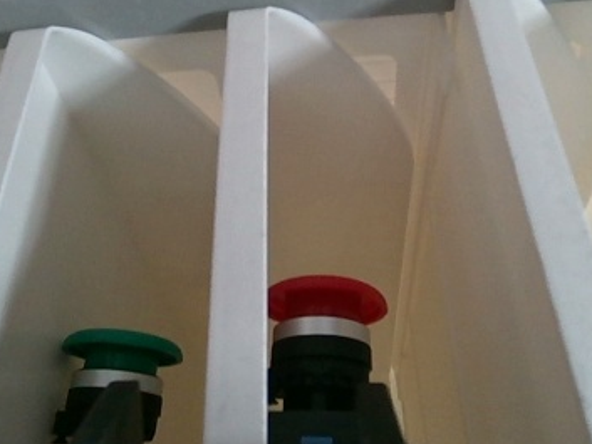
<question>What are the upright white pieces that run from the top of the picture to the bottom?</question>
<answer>They are dividers or walls that separate the compartments.</answer>
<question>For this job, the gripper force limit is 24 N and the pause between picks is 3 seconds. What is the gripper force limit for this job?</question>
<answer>The gripper force limit is 24 N.</answer>
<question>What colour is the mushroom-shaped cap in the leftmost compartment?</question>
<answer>Green</answer>
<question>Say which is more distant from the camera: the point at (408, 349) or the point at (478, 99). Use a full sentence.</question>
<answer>Of the point at (408, 349) and the point at (478, 99), the one farther from the camera is the point at (408, 349).</answer>
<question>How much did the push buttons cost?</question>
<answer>The photo doesn't show what the push buttons cost, so I can't tell.</answer>
